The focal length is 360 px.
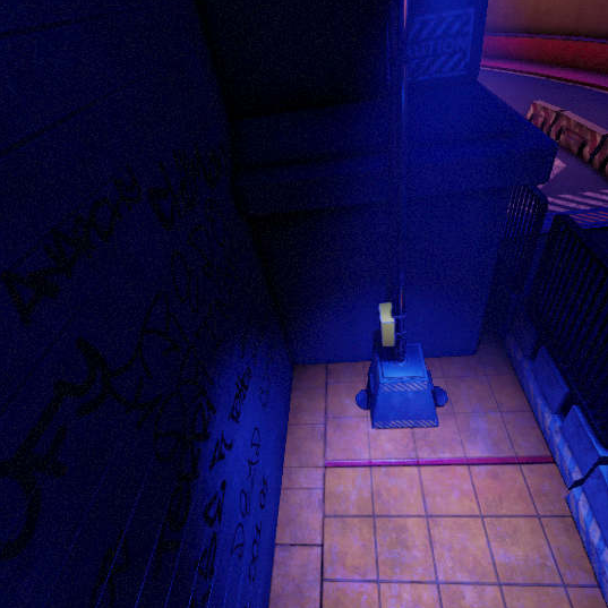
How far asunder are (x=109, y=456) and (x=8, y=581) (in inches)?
24.6

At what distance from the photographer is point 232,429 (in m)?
3.87

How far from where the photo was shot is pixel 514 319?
646 centimetres

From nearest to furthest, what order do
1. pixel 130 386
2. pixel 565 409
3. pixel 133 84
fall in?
1. pixel 130 386
2. pixel 133 84
3. pixel 565 409

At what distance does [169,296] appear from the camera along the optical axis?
2.80 meters

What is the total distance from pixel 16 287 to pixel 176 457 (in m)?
1.71

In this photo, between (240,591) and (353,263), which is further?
(353,263)

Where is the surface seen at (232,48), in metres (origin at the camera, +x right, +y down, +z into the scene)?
(-0.79, -2.87, 3.93)

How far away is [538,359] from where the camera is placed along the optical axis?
5.48 metres

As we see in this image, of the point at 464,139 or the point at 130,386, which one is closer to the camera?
the point at 130,386

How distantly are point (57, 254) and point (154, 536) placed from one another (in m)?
1.87

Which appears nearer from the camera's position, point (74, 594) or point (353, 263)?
point (74, 594)

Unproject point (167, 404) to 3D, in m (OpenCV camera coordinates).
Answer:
(-0.98, 0.72, 2.68)

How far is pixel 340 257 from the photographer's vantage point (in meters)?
5.30

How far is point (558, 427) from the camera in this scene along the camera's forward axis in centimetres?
508

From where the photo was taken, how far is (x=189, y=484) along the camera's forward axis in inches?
116

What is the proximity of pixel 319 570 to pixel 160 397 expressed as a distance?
12.1ft

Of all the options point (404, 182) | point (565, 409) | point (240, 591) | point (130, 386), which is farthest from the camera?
point (565, 409)

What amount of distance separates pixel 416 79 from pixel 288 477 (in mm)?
5683

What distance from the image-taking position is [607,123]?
42.8 feet

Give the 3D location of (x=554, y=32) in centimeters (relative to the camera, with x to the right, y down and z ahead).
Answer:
(1399, -1520, 1896)

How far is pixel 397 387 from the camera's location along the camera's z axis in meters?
5.41

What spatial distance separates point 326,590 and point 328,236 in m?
4.48
